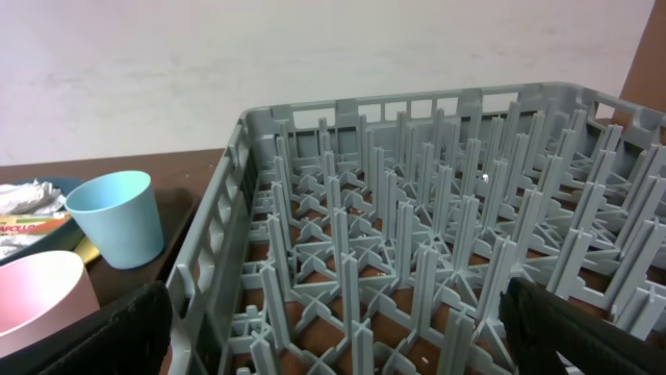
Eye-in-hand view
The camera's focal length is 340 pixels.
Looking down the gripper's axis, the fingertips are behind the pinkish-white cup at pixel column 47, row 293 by 12.2 centimetres.
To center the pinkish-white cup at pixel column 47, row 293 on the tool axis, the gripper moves 21.3 centimetres left and 10.7 centimetres down.
